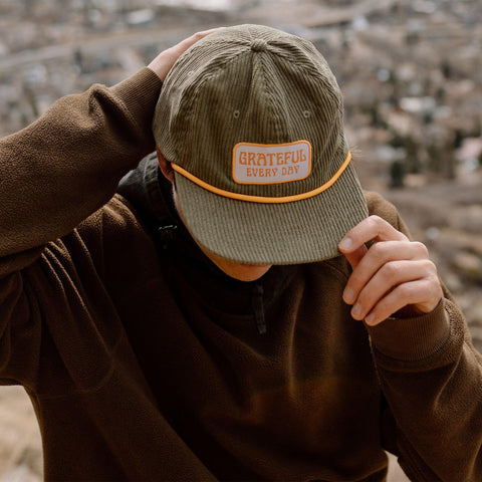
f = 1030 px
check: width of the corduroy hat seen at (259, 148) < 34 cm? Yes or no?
yes

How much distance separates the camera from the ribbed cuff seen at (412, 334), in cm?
104.5 cm

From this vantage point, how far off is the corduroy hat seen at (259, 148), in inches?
37.7 in

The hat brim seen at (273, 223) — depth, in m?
0.972 m

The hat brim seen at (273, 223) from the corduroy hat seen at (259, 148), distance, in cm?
7.3 cm

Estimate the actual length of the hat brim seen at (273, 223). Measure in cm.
17.0 cm

